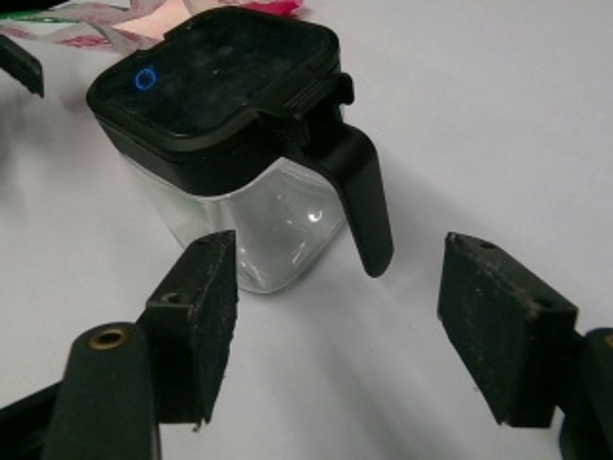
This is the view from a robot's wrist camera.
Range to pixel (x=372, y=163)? 5.1 inches
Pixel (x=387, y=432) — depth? 5.6 inches
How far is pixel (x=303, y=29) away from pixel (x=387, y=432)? 5.5 inches
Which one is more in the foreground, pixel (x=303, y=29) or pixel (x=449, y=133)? pixel (x=303, y=29)
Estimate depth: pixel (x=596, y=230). 6.9 inches
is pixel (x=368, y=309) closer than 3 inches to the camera nope
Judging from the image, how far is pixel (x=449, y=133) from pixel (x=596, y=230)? 3.4 inches
